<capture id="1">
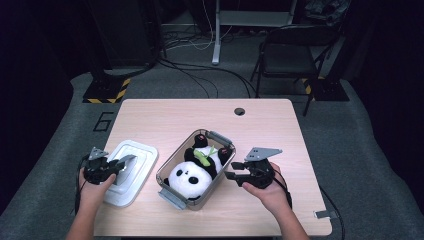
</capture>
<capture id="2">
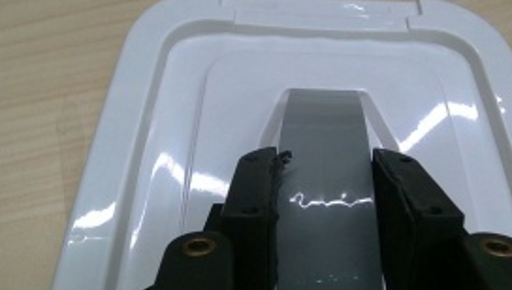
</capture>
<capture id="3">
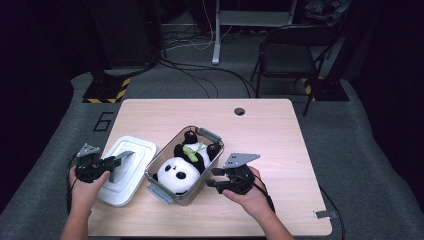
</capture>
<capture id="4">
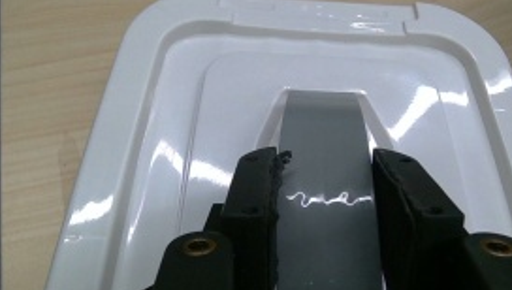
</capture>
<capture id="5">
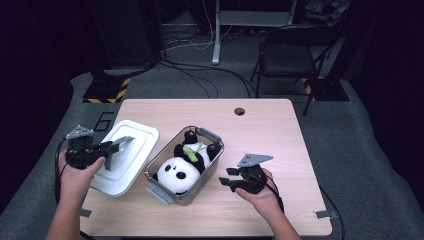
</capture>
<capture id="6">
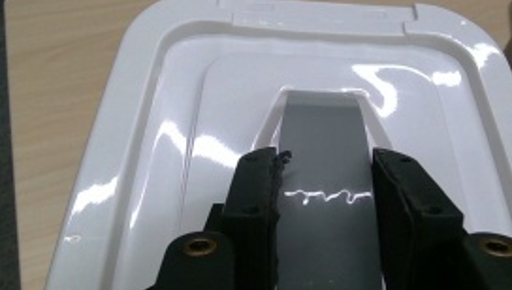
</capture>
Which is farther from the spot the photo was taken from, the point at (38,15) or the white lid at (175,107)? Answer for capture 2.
point at (38,15)
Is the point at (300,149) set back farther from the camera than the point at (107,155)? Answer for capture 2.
no
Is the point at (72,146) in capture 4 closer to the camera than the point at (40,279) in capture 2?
no
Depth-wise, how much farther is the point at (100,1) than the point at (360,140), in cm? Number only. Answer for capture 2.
10.7
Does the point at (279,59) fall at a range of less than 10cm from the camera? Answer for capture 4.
no
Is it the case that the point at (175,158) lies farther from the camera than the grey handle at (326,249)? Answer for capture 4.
yes
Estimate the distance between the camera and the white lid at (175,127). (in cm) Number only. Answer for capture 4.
18.9
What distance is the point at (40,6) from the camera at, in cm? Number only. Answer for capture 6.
42.1
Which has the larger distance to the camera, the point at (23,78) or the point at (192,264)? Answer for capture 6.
point at (23,78)
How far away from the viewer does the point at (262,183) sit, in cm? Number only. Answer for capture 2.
8.8
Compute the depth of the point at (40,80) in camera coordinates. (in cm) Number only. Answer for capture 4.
23.7
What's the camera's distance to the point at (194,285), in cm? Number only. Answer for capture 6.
6.1
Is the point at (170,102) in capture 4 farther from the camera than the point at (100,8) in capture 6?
no
